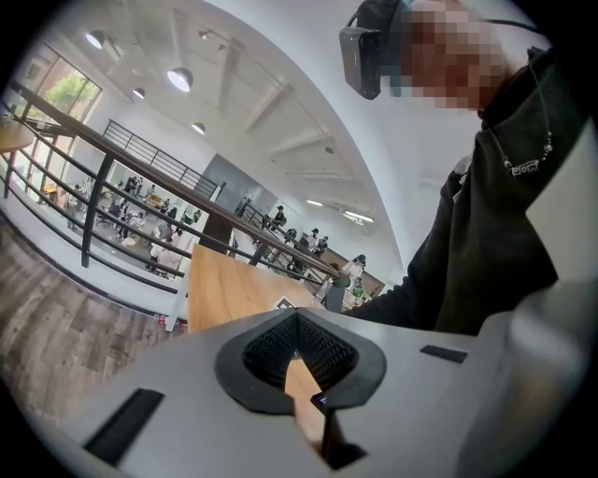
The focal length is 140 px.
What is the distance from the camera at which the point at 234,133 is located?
3023 mm

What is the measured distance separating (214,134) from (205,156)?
2.032 feet

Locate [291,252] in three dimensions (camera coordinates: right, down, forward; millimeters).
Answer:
(-47, 75, 1045)

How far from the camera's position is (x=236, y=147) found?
3289mm

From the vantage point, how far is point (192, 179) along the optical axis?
123.66 inches

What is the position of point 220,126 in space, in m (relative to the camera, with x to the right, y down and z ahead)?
(-1.968, -2.965, 2.765)

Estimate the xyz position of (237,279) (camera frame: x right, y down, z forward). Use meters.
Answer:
(-0.303, 0.187, 0.671)

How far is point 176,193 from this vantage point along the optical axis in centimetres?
58.6

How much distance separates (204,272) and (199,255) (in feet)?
0.403

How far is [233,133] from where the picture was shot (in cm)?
300.3

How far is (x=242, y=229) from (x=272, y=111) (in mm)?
2815

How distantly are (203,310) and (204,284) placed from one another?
0.435ft

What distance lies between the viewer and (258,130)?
113.26 inches

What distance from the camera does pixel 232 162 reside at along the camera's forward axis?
345.4 cm

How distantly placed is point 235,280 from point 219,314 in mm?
251

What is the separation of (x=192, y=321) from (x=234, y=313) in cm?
17.2

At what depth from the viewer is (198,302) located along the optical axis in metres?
0.392

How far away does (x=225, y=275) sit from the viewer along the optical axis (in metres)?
0.631

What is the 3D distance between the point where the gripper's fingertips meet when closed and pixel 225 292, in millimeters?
545
